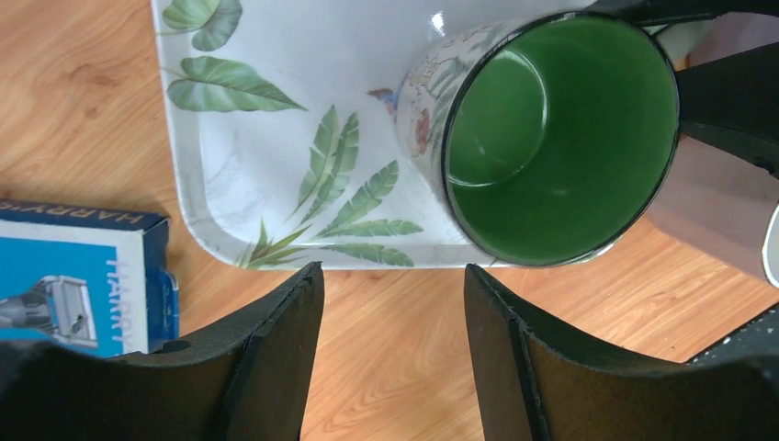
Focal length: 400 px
Query: From the wrist camera's view, on which side of the gripper, right or left, could another object sit without sharing the mug located at (539, 118)'s side?
Result: Left.
Query: After flipping this image so top swaps with bottom, is the blue-white box located at (87, 285) on the left or right?
Result: Left.
